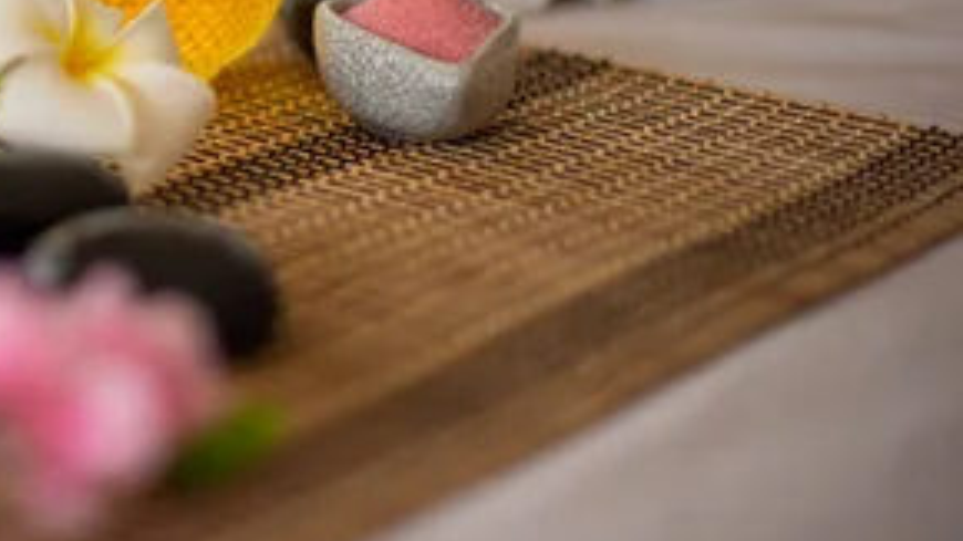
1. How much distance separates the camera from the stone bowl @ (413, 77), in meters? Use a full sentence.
Along the camera's viewing axis, the stone bowl @ (413, 77) is 0.992 m out.
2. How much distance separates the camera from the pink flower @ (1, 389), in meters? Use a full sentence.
Along the camera's viewing axis, the pink flower @ (1, 389) is 0.713 m out.
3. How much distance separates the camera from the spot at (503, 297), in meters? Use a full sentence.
Along the camera's viewing axis, the spot at (503, 297) is 0.885 m out.
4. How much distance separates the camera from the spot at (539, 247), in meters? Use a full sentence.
Along the camera's viewing axis, the spot at (539, 247) is 0.917 m out.
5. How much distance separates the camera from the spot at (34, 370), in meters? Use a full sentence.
Along the camera's viewing axis, the spot at (34, 370) is 0.713 m out.
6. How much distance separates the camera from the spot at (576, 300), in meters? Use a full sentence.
Along the camera's viewing axis, the spot at (576, 300) is 0.884 m out.
